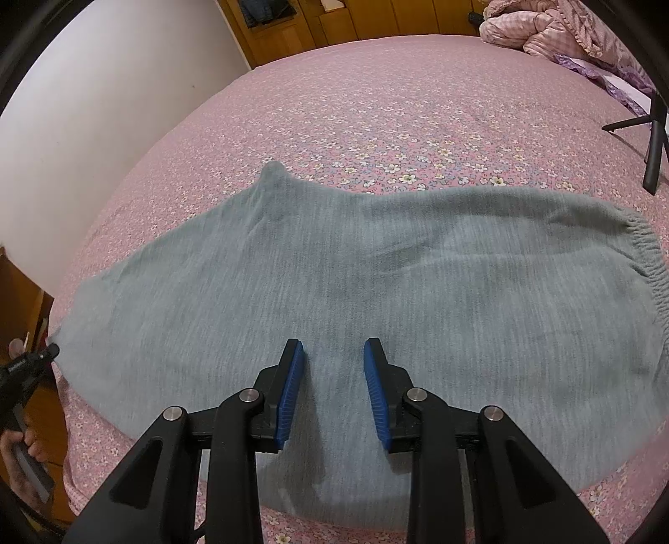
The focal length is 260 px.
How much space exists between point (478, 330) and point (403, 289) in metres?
0.042

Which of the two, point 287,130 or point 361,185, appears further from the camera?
point 287,130

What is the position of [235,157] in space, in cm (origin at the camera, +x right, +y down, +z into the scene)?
(-12.0, -15.5, 27.8)

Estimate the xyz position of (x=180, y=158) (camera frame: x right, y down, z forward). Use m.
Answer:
(-0.281, -0.228, 0.379)

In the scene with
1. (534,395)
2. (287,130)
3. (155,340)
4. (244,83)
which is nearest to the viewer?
(534,395)

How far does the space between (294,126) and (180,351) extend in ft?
0.912

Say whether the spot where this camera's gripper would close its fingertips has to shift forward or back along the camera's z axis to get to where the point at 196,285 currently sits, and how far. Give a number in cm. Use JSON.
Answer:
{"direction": "forward", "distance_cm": 3.9}

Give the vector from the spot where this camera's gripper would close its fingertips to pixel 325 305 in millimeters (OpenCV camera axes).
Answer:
(-4, -25, 2)

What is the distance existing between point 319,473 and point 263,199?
0.597ft

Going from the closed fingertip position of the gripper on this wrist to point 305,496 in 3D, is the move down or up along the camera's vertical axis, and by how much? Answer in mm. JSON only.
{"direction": "down", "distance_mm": 62}

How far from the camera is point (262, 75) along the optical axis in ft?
2.402

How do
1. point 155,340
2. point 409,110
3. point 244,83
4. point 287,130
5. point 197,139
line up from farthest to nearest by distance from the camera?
1. point 244,83
2. point 197,139
3. point 287,130
4. point 409,110
5. point 155,340

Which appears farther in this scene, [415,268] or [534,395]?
[415,268]

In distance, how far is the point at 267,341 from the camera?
13.1 cm

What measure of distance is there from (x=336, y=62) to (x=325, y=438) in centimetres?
78.2

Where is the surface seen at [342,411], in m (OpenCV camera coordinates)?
(0.005, 0.058, 0.105)

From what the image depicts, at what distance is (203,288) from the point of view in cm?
16.4

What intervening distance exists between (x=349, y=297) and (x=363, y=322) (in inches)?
0.61

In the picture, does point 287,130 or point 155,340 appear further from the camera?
point 287,130

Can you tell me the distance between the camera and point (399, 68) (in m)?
0.348

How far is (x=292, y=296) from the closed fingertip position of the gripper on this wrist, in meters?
0.038

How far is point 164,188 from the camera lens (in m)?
0.319

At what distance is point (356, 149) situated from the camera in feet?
0.672

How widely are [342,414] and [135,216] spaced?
409mm

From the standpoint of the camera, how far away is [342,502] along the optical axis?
82mm

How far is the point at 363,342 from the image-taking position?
0.117 metres

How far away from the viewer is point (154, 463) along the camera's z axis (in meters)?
0.047
